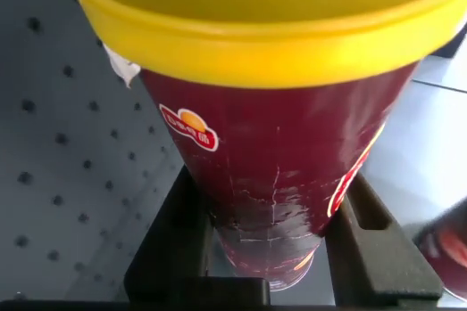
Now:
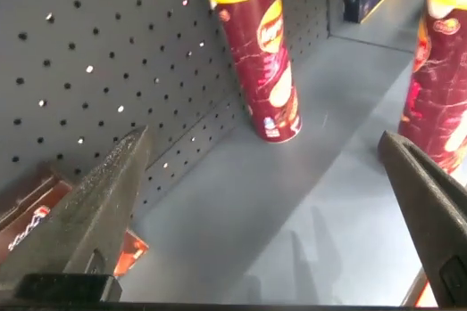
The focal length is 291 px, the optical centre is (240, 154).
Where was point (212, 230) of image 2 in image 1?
out of view
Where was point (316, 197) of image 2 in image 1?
out of view
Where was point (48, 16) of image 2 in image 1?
out of view
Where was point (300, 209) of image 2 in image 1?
out of view
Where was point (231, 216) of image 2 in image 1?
out of view
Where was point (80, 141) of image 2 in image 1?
out of view
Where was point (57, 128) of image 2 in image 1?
out of view
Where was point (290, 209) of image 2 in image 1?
out of view
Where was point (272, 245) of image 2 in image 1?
out of view
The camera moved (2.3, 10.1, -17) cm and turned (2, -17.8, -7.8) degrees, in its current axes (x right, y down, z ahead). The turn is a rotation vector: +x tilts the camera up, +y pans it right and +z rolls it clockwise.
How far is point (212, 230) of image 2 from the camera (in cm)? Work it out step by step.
In image 1: out of view, so can't triangulate
Estimated depth ~ 33.9 cm
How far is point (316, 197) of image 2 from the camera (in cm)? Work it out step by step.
In image 1: out of view, so can't triangulate
Estimated depth ~ 34.0 cm
